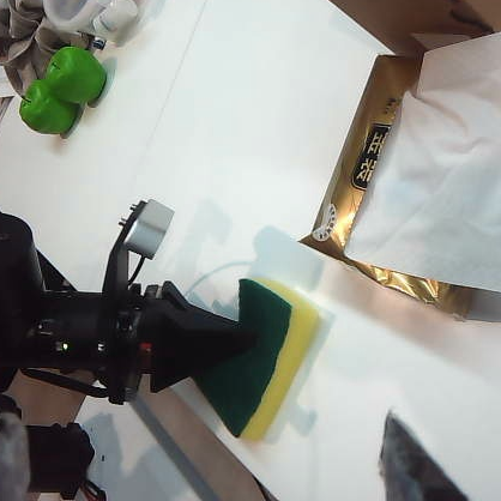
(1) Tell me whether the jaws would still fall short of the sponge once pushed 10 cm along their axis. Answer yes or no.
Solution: Yes.
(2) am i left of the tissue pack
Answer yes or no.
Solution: Yes.
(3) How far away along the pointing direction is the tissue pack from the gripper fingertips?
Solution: 19.1 cm.
